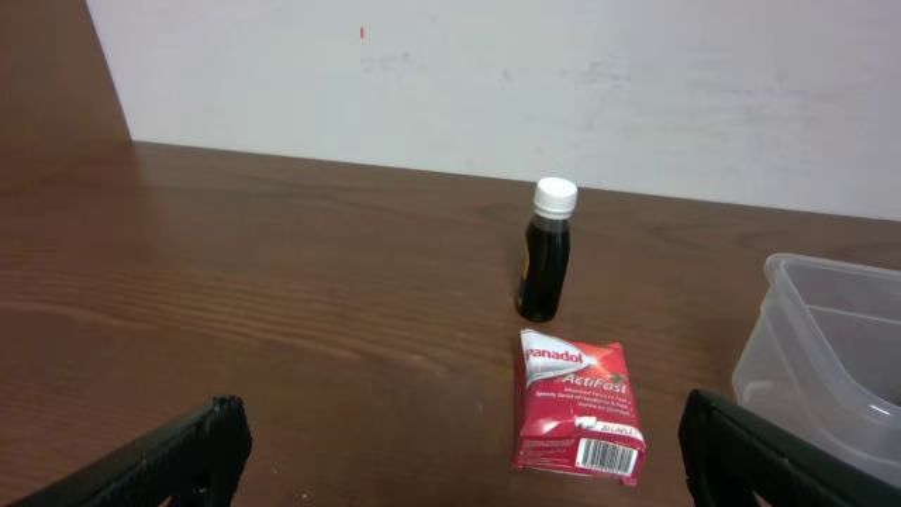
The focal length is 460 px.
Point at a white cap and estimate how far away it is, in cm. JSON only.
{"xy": [555, 190], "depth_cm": 31.9}
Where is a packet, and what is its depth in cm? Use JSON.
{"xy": [580, 438], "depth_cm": 24.9}
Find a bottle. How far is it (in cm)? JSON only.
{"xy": [545, 259], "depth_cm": 33.9}
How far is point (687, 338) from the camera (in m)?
0.363
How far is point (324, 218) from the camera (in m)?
0.497
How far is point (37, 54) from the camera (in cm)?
52.8
